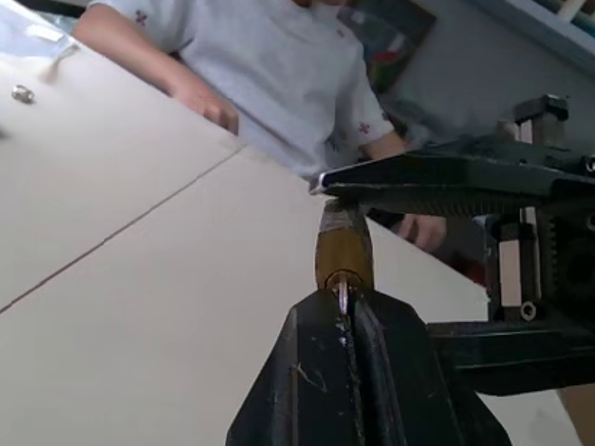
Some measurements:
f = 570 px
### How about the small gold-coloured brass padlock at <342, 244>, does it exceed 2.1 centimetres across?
no

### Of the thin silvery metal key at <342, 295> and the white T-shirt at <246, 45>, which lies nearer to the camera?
Looking at the thin silvery metal key at <342, 295> and the white T-shirt at <246, 45>, the camera sits closer to the thin silvery metal key.

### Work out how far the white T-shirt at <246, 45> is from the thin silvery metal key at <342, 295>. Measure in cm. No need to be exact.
The distance separating the white T-shirt at <246, 45> and the thin silvery metal key at <342, 295> is roughly 90 centimetres.

